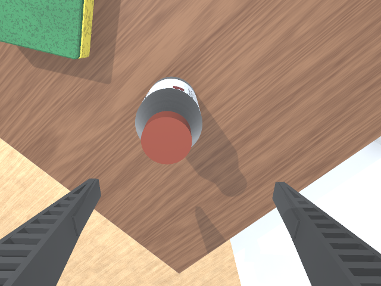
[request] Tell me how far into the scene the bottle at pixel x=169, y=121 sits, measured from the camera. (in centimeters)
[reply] 13.8 cm.
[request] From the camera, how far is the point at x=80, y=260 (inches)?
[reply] 61.3 in.
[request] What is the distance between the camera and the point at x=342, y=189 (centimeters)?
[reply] 47.4 cm.
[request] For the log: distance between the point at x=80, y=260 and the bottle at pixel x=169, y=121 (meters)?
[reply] 1.752 m.
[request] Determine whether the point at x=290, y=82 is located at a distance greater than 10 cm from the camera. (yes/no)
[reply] Yes.
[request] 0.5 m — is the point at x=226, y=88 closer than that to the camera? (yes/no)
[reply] Yes.
